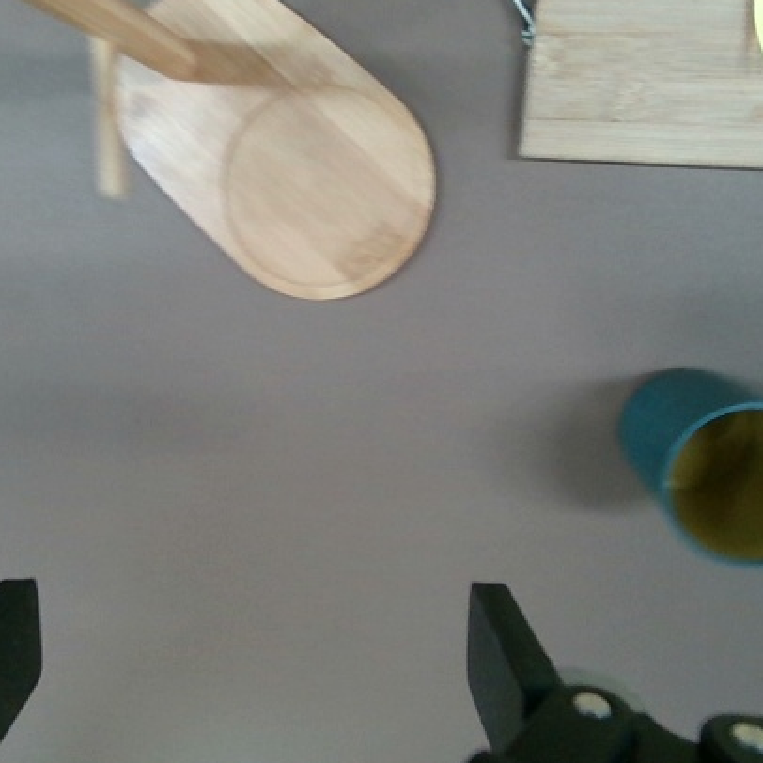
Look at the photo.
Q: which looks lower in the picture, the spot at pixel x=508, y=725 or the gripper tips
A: The spot at pixel x=508, y=725.
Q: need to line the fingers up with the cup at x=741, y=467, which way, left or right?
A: Right.
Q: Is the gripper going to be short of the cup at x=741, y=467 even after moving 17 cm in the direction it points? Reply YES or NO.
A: YES.
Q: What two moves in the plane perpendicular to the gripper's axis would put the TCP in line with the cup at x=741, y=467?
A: 26.4 cm to the right, then 2.8 cm down.
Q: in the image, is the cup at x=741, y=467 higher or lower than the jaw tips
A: Higher.
